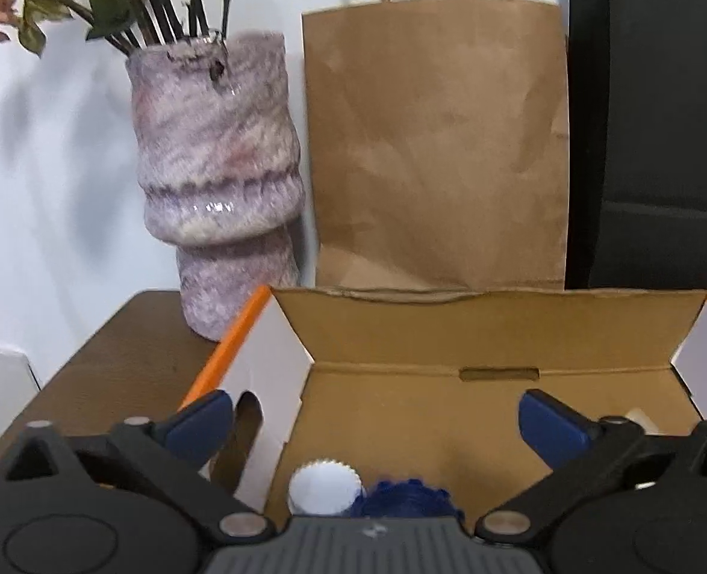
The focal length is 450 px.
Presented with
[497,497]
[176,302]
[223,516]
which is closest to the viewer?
[223,516]

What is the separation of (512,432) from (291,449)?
13.6cm

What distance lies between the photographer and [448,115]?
0.301 meters

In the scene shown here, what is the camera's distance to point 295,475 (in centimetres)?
21.8

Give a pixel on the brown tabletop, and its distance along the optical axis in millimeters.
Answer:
(103, 363), 342 millimeters

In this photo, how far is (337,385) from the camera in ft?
1.009

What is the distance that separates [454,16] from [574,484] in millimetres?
311

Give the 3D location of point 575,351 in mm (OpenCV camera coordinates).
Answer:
(158, 46, 291)

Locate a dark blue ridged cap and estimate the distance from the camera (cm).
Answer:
(410,499), 19.3 cm

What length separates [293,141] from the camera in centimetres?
33.0

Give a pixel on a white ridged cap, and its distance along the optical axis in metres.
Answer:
(324,487), 0.210 metres

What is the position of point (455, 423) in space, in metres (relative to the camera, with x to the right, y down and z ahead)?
(0.064, 0.087, 0.271)

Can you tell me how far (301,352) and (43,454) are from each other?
0.783ft

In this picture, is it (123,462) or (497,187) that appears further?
(497,187)

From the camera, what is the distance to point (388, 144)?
0.323 m

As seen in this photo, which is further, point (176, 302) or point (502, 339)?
point (176, 302)

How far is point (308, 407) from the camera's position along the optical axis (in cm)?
28.9

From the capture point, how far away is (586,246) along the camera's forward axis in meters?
0.290

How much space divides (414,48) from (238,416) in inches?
10.68

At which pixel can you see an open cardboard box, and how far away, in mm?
[500, 327], 291 mm

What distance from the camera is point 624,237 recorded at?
268mm
